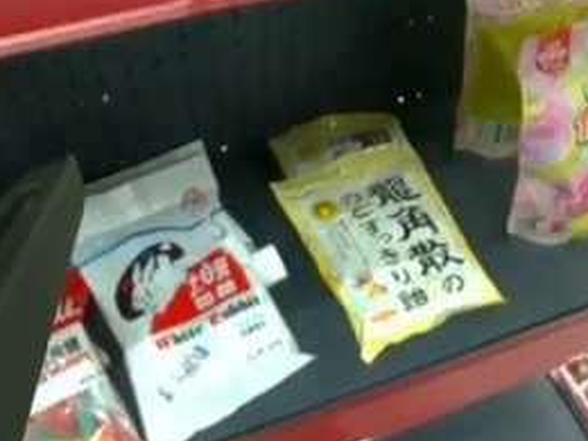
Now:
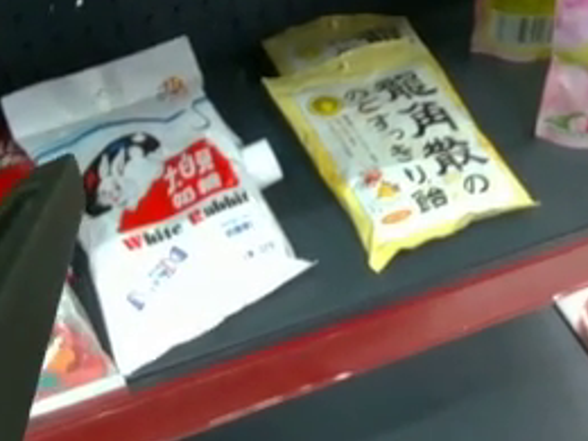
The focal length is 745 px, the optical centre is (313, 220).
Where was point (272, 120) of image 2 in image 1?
[279, 222]
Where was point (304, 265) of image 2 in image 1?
[306, 359]
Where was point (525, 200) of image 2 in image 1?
[496, 297]
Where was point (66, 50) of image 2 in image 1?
[99, 156]
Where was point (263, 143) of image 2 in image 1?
[270, 248]
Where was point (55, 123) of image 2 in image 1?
[92, 231]
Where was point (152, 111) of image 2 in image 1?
[176, 220]
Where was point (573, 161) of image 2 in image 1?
[540, 255]
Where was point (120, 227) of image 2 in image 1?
[152, 329]
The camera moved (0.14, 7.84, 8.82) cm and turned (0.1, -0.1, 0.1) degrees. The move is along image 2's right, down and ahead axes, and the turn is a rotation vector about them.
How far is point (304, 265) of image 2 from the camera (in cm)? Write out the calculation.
In image 1: (306, 359)
Lens distortion: small
Corrected for the turn = (306, 359) rotated by (-0.1, 0.1, -0.1) degrees = (308, 360)
Parallax in y = 360 - 265 = 95 px
Pixels from centre = 360 - 220 = 140 px
Depth = (focal length * move down - pixels from centre * move ahead) / parallax = (745 * 7.84 - 140 * 8.82) / 95 = (5840.8 - 1234.8) / 95 = 4606 / 95 = 48.5 cm
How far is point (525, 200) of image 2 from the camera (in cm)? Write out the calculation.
In image 1: (496, 297)
Lens distortion: small
Corrected for the turn = (496, 297) rotated by (-0.1, 0.1, -0.1) degrees = (498, 298)
Parallax in y = 298 - 200 = 98 px
Pixels from centre = 298 - 220 = 78 px
Depth = (focal length * move down - pixels from centre * move ahead) / parallax = (745 * 7.84 - 78 * 8.82) / 98 = (5840.8 - 687.96) / 98 = 5152.84 / 98 = 52.6 cm
